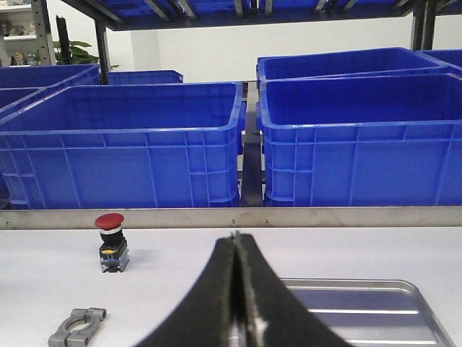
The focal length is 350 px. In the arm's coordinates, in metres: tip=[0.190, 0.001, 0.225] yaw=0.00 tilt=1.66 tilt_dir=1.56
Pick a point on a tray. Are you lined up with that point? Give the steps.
Tray: pixel (361, 311)
Where the gripper would land, going straight down: below the picture
Offset right in the picture ≈ 0.127 m
Offset up in the picture ≈ 0.238 m
Picture right, in the arm's axes = (cos(yaw), sin(yaw)) = (cos(0.00), sin(0.00)) = (1.000, 0.000)
Picture up, in the arm's axes = (-sin(yaw), cos(yaw)) = (0.000, 1.000)
Move = offset right × picture right + offset up × picture up = 0.127 × (1.000, 0.000) + 0.238 × (0.000, 1.000) = (0.127, 0.238) m
Target = tip + move = (0.190, 0.001) + (0.127, 0.238) = (0.317, 0.239) m
Length of the move = √(0.127² + 0.238²) = 0.270 m
Lined up (within 0.02 m)? 0.270 ≥ 0.02, so no
